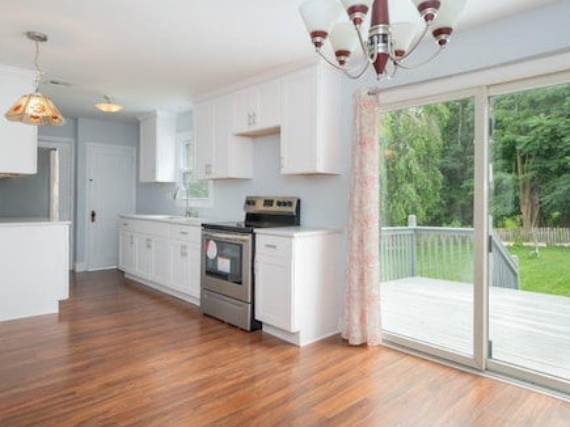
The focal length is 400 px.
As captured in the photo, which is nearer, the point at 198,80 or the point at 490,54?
the point at 490,54

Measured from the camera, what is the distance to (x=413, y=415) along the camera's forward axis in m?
2.36

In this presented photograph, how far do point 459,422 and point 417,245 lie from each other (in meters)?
1.46

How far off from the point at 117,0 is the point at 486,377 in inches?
137

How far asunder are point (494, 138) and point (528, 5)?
852mm

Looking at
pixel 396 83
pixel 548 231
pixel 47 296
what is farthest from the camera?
pixel 47 296

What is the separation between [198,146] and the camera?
481cm

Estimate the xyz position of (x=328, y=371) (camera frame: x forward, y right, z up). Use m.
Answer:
(2.91, 0.29, -1.10)

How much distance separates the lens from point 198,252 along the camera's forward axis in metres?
4.36

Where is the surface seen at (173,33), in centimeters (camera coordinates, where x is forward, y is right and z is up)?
(294, -85, 137)

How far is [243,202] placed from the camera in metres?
4.74

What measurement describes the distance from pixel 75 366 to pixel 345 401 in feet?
6.14

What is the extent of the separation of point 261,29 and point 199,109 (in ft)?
6.81

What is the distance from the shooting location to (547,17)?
2.62m

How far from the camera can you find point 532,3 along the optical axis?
2.58m

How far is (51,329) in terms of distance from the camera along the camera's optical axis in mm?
3543

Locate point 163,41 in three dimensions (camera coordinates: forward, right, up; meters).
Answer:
(3.09, -0.98, 1.38)

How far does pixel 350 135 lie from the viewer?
367 centimetres

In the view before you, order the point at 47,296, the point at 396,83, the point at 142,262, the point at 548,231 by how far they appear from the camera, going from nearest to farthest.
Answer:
the point at 548,231, the point at 396,83, the point at 47,296, the point at 142,262

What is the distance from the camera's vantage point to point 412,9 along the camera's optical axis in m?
2.63

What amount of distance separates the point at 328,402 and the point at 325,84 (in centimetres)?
252

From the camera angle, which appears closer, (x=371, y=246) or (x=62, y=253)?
(x=371, y=246)

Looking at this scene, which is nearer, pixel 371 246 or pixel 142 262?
pixel 371 246
